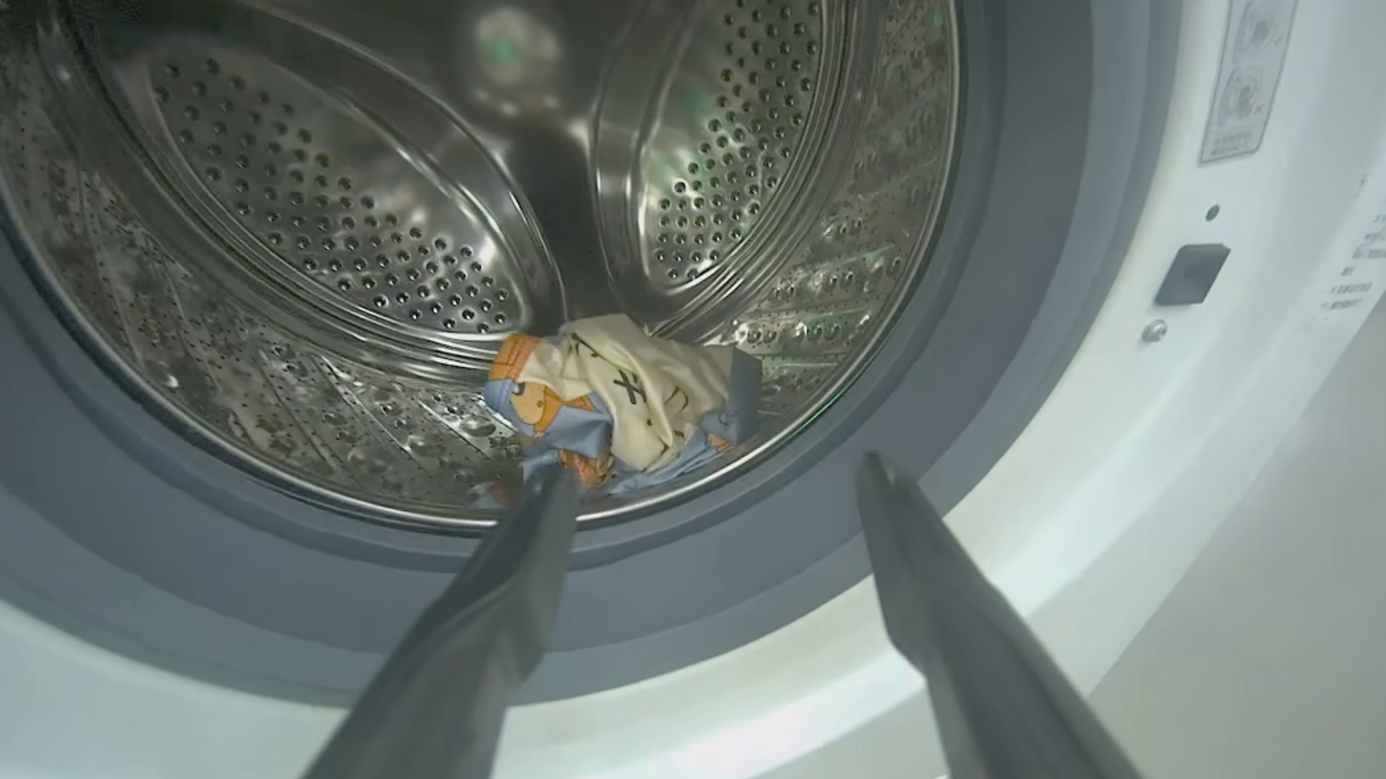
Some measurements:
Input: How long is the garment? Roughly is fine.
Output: 12 cm end to end.
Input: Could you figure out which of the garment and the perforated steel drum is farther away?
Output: The perforated steel drum is more distant.
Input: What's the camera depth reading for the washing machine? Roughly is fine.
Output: It's roughly 19 cm from the lens.
